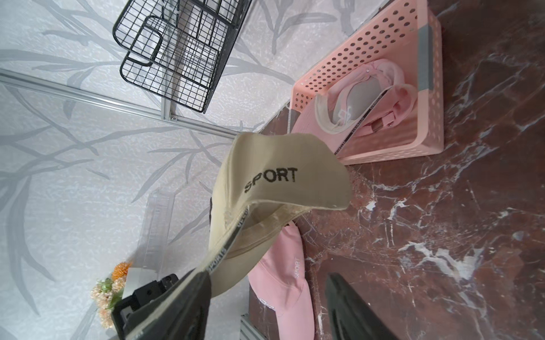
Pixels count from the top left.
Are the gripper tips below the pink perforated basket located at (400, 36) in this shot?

Yes.

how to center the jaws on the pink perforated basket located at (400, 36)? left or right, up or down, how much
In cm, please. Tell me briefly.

22.4 cm to the right and 13.5 cm up, roughly.

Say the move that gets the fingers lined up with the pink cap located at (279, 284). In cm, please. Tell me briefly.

Go 2.7 cm to the right and 32.4 cm down.

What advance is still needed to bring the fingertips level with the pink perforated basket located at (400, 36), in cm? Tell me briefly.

32.4 cm in the pointing direction.

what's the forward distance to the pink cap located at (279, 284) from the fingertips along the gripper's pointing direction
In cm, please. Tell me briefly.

Something like 22.3 cm.

